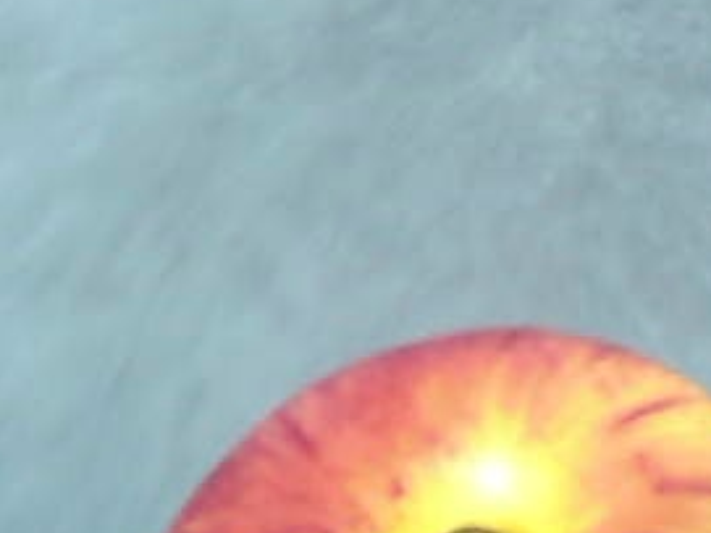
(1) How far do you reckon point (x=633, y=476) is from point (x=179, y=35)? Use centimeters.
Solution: 29.1 cm.
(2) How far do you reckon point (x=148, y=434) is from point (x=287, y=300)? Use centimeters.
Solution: 4.9 cm.
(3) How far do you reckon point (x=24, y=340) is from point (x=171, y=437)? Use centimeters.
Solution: 5.0 cm.
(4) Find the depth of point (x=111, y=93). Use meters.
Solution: 0.359 m.
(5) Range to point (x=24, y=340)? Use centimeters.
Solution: 32.3 cm.
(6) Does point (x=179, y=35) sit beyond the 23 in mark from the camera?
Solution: No.
